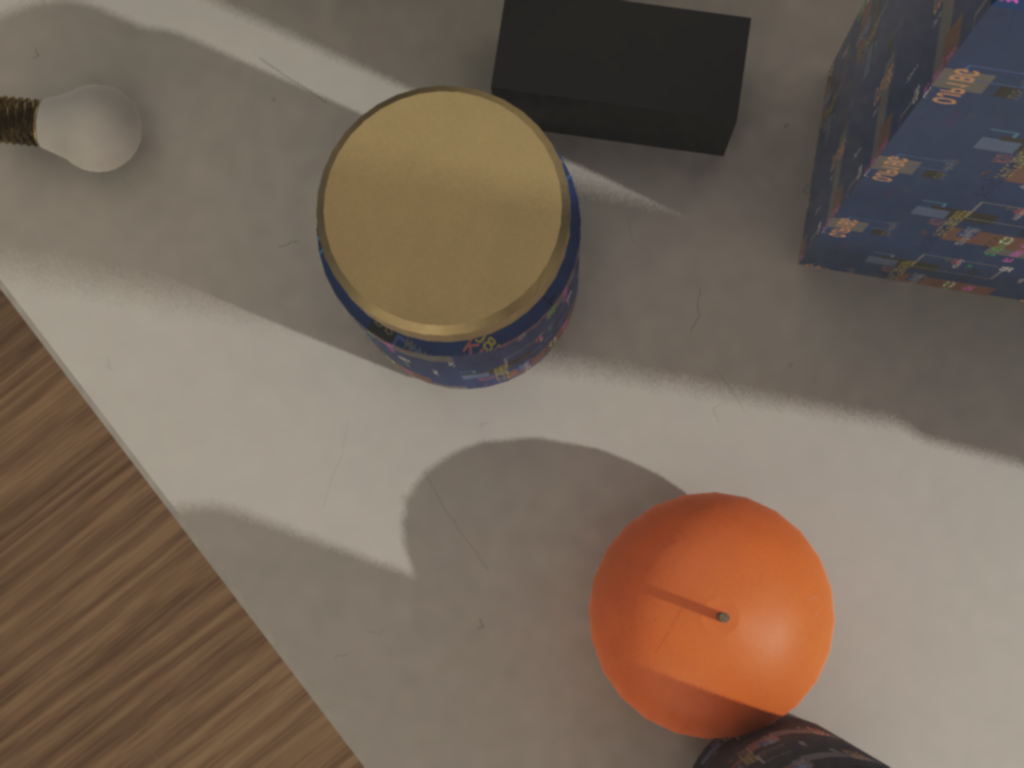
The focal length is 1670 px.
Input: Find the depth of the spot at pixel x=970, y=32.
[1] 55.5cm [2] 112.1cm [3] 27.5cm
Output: 3
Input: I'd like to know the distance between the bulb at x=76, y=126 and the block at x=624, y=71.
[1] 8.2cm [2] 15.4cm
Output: 2
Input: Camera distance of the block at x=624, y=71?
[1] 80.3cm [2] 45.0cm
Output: 2
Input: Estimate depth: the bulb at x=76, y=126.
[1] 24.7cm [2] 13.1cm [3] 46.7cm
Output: 3
